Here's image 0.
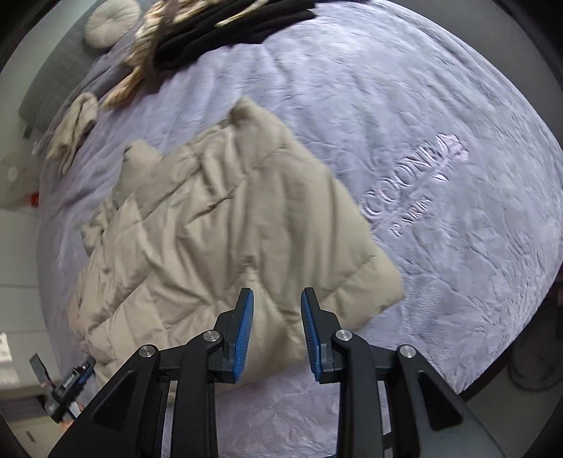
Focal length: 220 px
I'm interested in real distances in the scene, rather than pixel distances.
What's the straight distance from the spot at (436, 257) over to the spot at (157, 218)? 0.314m
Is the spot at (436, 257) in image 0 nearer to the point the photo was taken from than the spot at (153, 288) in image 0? yes
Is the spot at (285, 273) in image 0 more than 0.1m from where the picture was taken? yes
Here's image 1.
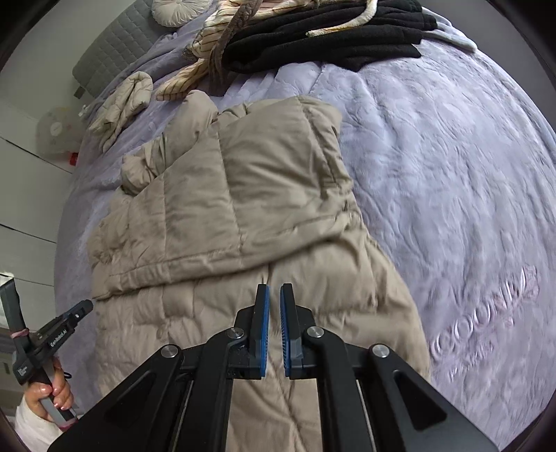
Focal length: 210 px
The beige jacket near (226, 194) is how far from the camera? 0.194m
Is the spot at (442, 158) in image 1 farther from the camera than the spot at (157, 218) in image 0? no
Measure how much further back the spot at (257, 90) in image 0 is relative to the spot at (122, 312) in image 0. 0.040m
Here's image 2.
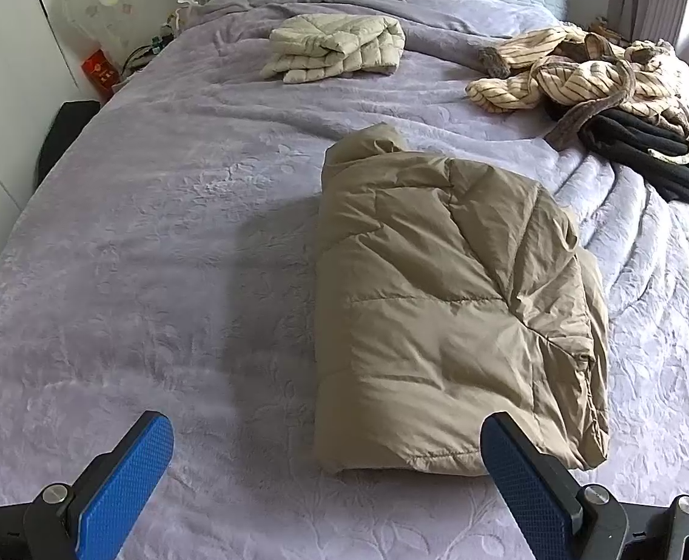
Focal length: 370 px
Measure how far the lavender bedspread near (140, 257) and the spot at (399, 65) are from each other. 0.807m
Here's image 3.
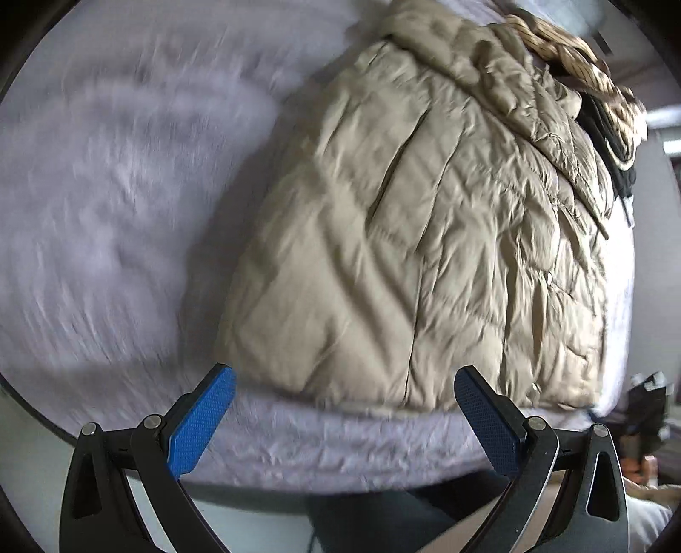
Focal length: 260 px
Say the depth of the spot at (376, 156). 0.162m
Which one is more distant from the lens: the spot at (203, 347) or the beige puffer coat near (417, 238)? the beige puffer coat near (417, 238)
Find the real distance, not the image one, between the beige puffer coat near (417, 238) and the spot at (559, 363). 0.255m
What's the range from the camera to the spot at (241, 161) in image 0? 0.220m
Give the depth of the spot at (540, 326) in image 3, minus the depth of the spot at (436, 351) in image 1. 0.088m
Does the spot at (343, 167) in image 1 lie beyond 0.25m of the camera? no
